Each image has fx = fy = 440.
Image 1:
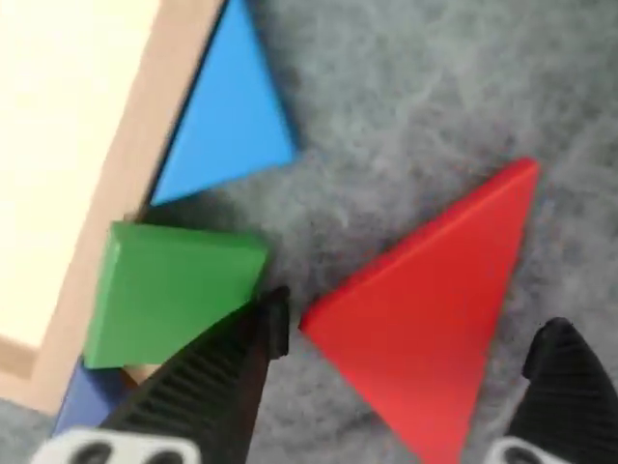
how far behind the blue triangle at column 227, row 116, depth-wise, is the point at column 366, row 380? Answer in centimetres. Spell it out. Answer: Three centimetres
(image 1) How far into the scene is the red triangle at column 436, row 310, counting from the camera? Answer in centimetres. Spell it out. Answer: Eleven centimetres
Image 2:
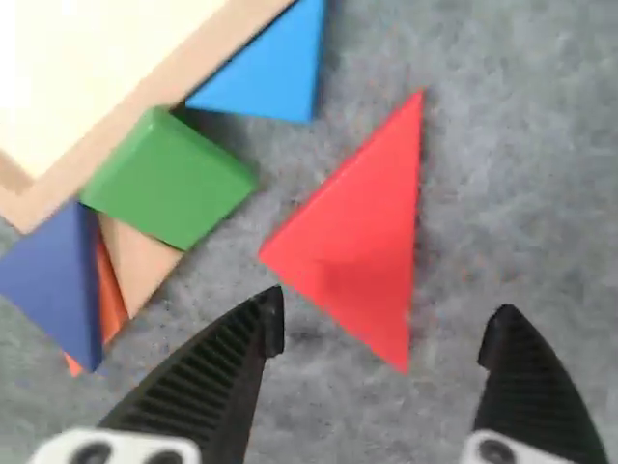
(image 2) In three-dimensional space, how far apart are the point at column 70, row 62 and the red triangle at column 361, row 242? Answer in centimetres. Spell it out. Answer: Ten centimetres
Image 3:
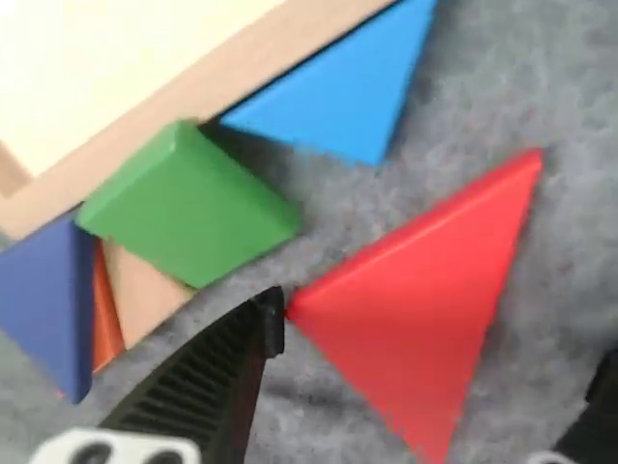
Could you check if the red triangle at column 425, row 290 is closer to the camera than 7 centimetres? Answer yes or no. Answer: No
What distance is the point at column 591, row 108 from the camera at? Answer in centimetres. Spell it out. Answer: Nine centimetres
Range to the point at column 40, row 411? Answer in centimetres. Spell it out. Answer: Seventeen centimetres
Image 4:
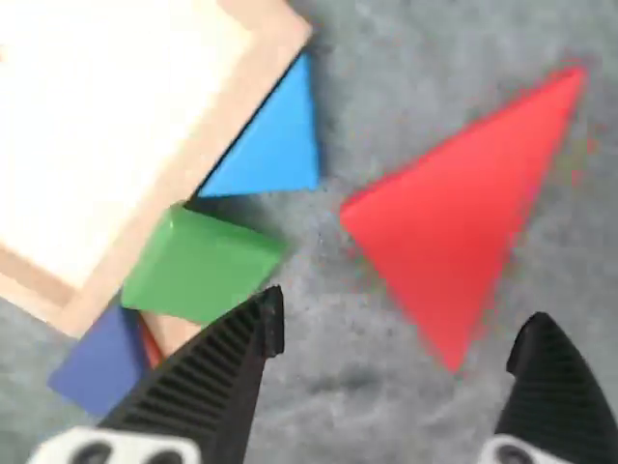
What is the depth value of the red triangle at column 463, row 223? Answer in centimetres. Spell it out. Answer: Thirteen centimetres
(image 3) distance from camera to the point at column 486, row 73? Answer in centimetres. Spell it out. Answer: Nine centimetres
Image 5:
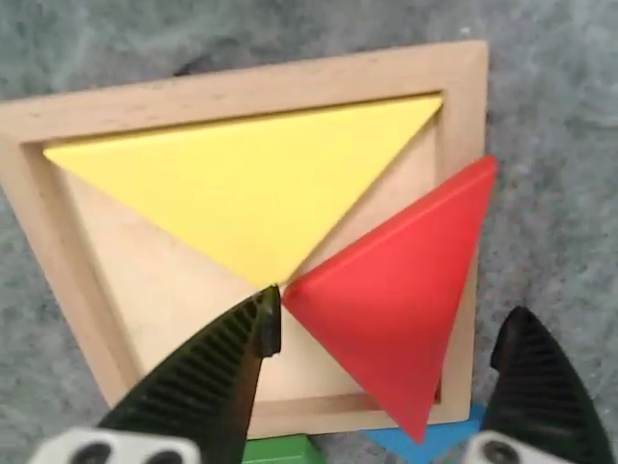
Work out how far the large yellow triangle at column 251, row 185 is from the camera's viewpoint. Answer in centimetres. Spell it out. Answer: Twelve centimetres
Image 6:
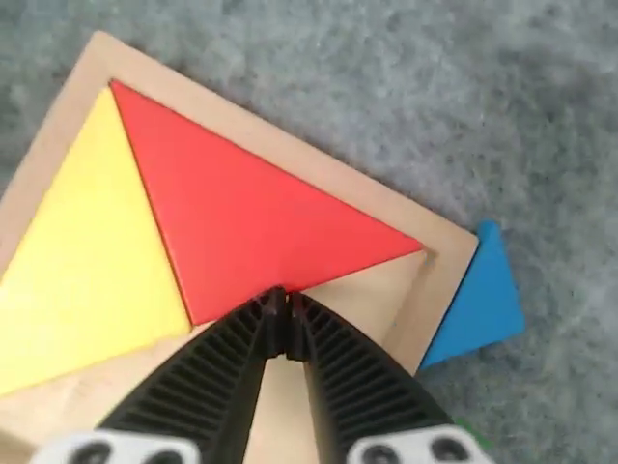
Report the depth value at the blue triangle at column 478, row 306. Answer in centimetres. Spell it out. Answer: Thirteen centimetres
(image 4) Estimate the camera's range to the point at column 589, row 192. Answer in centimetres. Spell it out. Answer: Thirteen centimetres
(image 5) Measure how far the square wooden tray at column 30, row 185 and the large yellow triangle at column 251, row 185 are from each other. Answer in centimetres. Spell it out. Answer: Six centimetres
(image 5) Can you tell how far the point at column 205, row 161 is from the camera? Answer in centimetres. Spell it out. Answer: Twelve centimetres
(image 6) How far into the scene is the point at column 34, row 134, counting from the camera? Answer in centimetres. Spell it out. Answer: Thirteen centimetres
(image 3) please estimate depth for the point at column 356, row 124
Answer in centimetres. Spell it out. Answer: Nine centimetres
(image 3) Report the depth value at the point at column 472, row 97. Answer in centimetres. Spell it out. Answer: Nine centimetres
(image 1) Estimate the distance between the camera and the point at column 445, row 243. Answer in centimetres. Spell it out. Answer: Eleven centimetres
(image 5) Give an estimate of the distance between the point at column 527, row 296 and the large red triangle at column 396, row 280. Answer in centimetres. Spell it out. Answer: Six centimetres
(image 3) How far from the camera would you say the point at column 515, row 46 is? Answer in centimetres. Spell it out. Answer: Eight centimetres
